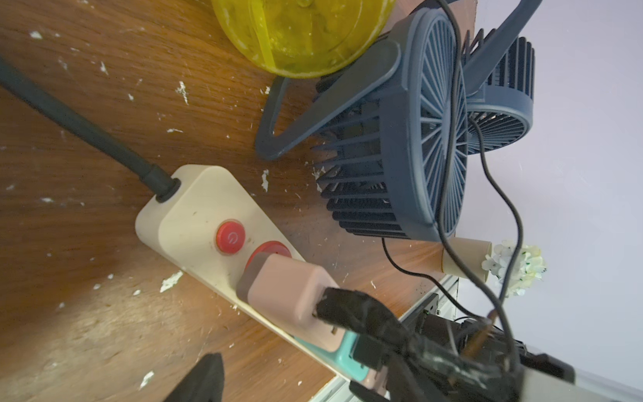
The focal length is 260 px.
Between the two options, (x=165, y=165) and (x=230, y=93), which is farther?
(x=230, y=93)

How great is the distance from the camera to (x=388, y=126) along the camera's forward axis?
0.13m

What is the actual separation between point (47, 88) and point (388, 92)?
0.478ft

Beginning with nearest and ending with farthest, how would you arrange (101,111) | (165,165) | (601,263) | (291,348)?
(101,111) → (165,165) → (291,348) → (601,263)

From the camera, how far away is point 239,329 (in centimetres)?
18.0

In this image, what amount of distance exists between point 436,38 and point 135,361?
22.8 centimetres

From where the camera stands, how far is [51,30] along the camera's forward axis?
98 mm

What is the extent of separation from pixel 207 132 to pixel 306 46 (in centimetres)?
7.1

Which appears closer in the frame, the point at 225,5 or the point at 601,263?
the point at 225,5

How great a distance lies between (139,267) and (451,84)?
20.8 centimetres

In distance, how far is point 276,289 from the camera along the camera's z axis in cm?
11.6

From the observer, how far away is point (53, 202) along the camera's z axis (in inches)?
3.96

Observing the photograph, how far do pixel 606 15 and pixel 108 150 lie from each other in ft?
2.57

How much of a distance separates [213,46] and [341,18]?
0.250 ft

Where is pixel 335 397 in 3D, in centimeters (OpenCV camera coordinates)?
(1.5, 20.6, 28.6)

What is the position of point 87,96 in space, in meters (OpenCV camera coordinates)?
(-0.102, -0.043, 0.107)

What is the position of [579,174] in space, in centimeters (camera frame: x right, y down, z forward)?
(49.0, -4.8, 53.6)

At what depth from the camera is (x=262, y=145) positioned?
0.17 m

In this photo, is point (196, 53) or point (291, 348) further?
point (291, 348)

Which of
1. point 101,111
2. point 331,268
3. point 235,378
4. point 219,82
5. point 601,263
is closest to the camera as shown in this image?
point 101,111

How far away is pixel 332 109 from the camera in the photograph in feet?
0.47

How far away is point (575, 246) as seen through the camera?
1.766 ft

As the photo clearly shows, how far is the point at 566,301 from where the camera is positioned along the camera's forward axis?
1.789ft
